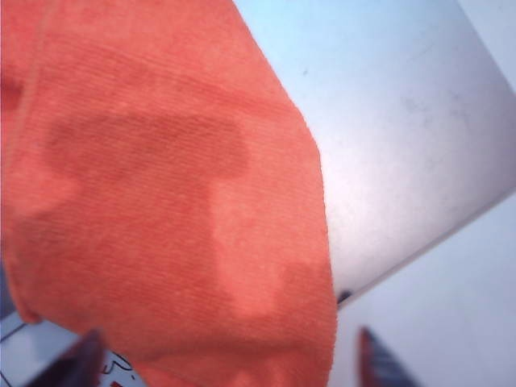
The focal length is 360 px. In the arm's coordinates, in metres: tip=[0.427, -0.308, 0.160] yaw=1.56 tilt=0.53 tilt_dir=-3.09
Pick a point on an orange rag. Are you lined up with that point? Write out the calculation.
Orange rag: pixel (164, 222)
Going straight down, the gripper lands at: (248, 288)
Offset right in the image ≈ -0.036 m
Offset up in the image ≈ 0.027 m
Image right, in the arm's axes = (cos(yaw), sin(yaw)) = (cos(1.56), sin(1.56)) = (0.011, 1.000)
Image up, in the arm's axes = (-sin(yaw), cos(yaw)) = (-1.000, 0.011)
Move = offset right * image right + offset up * image up = -0.036 * (0.011, 1.000) + 0.027 * (-1.000, 0.011) = (-0.027, -0.036) m
Target = tip + move = (0.427, -0.308) + (-0.027, -0.036) = (0.400, -0.344) m
Length of the move = sqrt((-0.027)^2 + (-0.036)^2) = 0.045 m
Lined up (within 0.02 m)? 0.045 >= 0.02, so no
